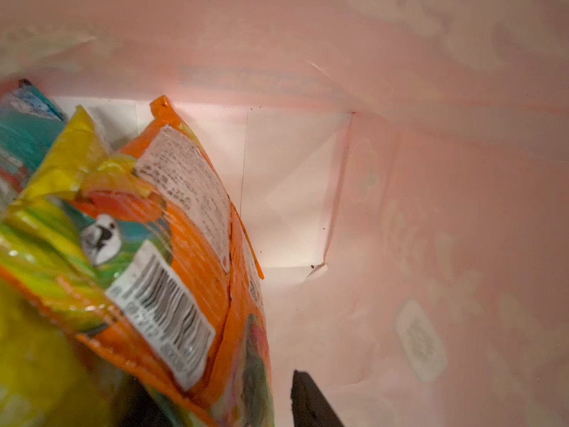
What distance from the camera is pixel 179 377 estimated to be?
0.068 metres

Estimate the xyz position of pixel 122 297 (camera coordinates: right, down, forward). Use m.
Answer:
(-0.037, 0.018, 0.061)

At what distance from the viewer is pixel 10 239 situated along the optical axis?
0.053 metres

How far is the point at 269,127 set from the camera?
215 millimetres

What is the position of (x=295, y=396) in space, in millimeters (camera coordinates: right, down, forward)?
(3, 50, 85)

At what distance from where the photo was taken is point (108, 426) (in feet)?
0.200

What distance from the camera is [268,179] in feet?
0.749

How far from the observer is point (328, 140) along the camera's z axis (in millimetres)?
233

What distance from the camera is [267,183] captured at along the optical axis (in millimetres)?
229

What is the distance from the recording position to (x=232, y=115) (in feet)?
0.667

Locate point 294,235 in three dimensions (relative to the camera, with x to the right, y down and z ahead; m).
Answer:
(0.006, 0.018, 0.247)

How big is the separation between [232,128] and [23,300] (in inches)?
6.67

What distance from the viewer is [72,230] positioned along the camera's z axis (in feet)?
0.200
